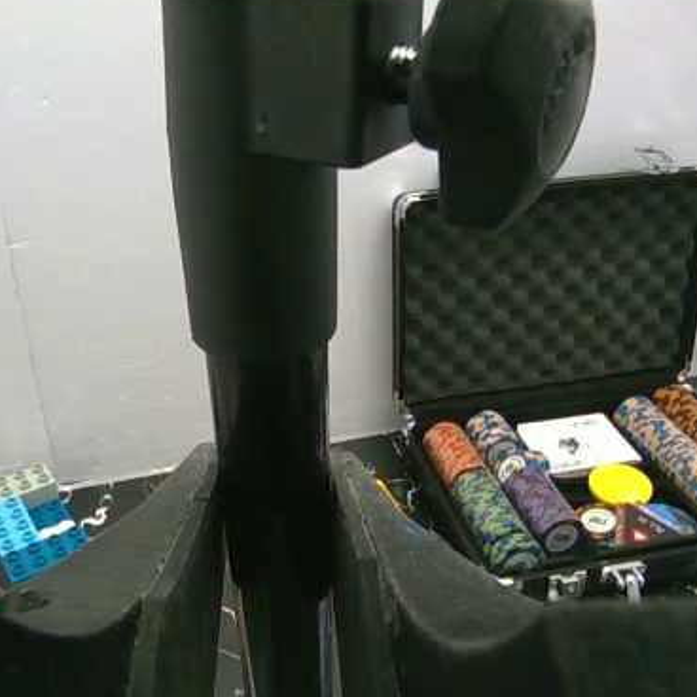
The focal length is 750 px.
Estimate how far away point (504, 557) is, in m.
0.536
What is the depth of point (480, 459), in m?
0.636
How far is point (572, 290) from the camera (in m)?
0.687
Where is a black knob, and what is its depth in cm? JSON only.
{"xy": [500, 71], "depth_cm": 7.6}
